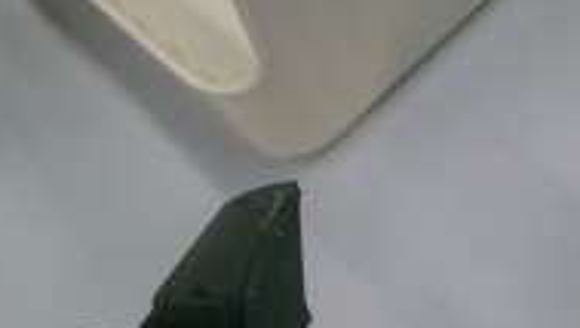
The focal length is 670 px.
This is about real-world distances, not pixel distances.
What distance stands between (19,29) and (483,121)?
0.25 metres

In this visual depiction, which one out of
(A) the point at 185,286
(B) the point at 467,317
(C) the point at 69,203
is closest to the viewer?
(A) the point at 185,286

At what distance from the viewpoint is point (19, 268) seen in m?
0.27

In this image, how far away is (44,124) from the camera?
316mm

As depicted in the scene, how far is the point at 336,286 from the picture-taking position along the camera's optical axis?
210 mm

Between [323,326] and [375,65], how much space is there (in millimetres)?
88

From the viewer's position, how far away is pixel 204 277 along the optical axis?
0.08 metres

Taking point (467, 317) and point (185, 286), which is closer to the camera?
point (185, 286)

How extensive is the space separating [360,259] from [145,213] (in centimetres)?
9.0

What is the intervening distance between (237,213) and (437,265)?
11.8 cm

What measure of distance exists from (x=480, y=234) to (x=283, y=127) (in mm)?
72

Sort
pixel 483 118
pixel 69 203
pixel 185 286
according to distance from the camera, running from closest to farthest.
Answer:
pixel 185 286, pixel 483 118, pixel 69 203

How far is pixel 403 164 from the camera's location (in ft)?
0.74

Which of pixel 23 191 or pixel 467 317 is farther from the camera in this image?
pixel 23 191

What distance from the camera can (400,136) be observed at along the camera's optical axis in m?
0.23

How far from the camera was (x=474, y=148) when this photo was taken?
0.717 ft

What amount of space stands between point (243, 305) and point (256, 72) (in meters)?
0.13

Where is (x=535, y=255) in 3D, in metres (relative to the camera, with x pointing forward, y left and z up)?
(0.188, -0.073, -0.027)

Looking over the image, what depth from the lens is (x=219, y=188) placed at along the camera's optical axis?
253mm

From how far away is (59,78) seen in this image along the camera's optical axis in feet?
1.09

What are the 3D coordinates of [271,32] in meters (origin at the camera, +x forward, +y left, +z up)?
(0.188, 0.004, 0.035)

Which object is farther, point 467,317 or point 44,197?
point 44,197

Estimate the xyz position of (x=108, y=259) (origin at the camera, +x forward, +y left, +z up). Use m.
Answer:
(0.255, 0.063, -0.035)
